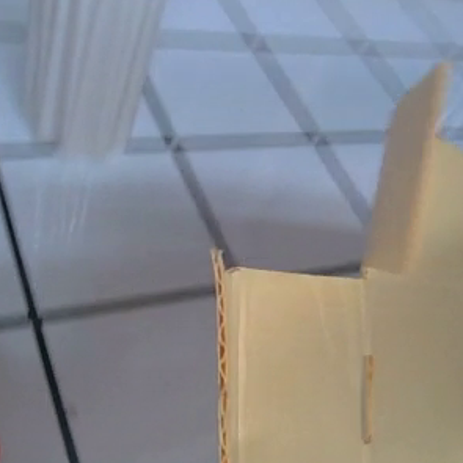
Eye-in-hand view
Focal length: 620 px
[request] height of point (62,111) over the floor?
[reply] roughly 2.7 centimeters
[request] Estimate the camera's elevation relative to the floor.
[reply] roughly 22.9 centimeters
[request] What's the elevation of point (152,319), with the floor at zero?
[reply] roughly 0.0 centimeters
